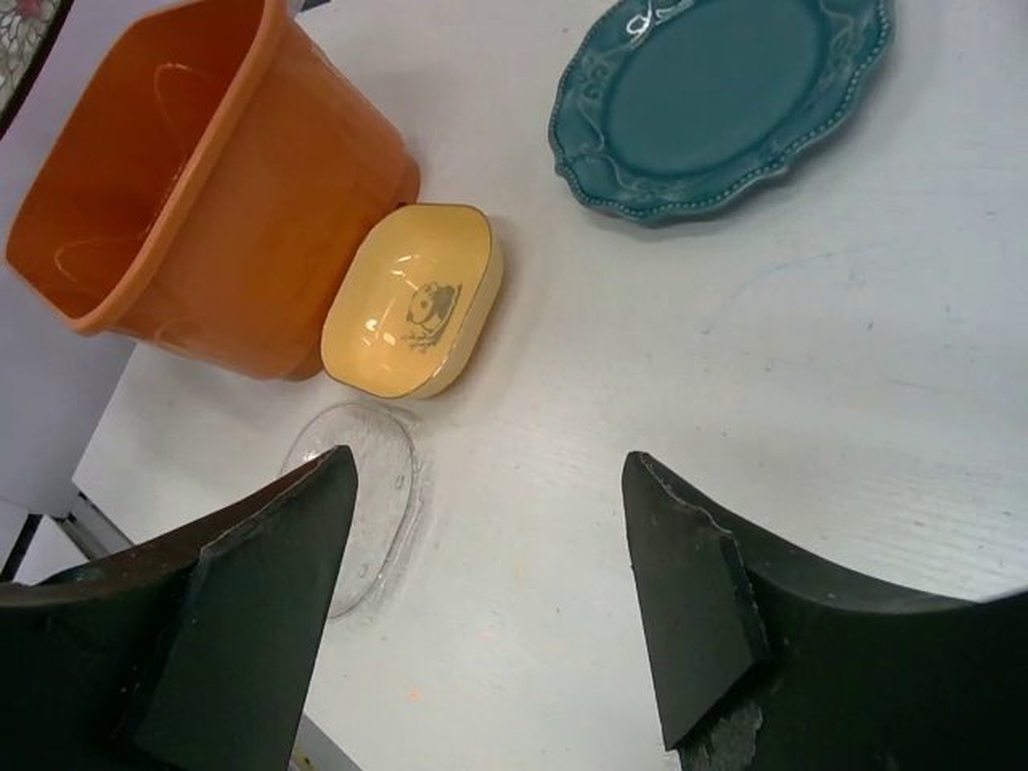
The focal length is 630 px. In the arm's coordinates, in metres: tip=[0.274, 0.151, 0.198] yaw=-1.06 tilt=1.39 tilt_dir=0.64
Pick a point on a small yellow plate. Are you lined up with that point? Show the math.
Small yellow plate: at (405, 322)
Going straight down, the gripper lands at: (729, 580)
Offset right in the image: about -0.212 m
Offset up in the image: about 0.208 m
Image right, in the arm's axes = (cos(yaw), sin(yaw)) = (cos(-1.06), sin(-1.06)) = (0.489, -0.872)
Image up, in the arm's axes = (-sin(yaw), cos(yaw)) = (0.872, 0.489)
Move = offset right * image right + offset up * image up = -0.212 * (0.489, -0.872) + 0.208 * (0.872, 0.489) = (0.078, 0.287) m
New position = tip + move = (0.274, 0.151) + (0.078, 0.287) = (0.352, 0.438) m
Distance to move = sqrt(0.078^2 + 0.287^2) = 0.297 m
Lined up (within 0.02 m)? 0.297 >= 0.02, so no
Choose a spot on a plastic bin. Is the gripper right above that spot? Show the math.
Plastic bin: at (216, 180)
Going straight down, the gripper lands at: (729, 580)
Offset right in the image: about -0.240 m
Offset up in the image: about 0.245 m
Image right, in the arm's axes = (cos(yaw), sin(yaw)) = (cos(-1.06), sin(-1.06)) = (0.489, -0.872)
Image up, in the arm's axes = (-sin(yaw), cos(yaw)) = (0.872, 0.489)
Move = offset right * image right + offset up * image up = -0.240 * (0.489, -0.872) + 0.245 * (0.872, 0.489) = (0.096, 0.329) m
New position = tip + move = (0.274, 0.151) + (0.096, 0.329) = (0.370, 0.480) m
Distance to move = sqrt(0.096^2 + 0.329^2) = 0.343 m
Lined up (within 0.02 m)? 0.343 >= 0.02, so no
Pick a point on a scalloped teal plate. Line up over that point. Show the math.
Scalloped teal plate: at (691, 100)
Going straight down, the gripper lands at: (729, 580)
Offset right in the image: about 0.022 m, after correcting for the viewing angle (in raw pixels, the point is left of the landing spot)
Offset up in the image: about 0.283 m
Image right, in the arm's axes = (cos(yaw), sin(yaw)) = (cos(-1.06), sin(-1.06)) = (0.489, -0.872)
Image up, in the arm's axes = (-sin(yaw), cos(yaw)) = (0.872, 0.489)
Move = offset right * image right + offset up * image up = 0.022 * (0.489, -0.872) + 0.283 * (0.872, 0.489) = (0.258, 0.119) m
New position = tip + move = (0.274, 0.151) + (0.258, 0.119) = (0.532, 0.270) m
Distance to move = sqrt(0.258^2 + 0.119^2) = 0.284 m
Lined up before moving (within 0.02 m)? 0.284 >= 0.02, so no
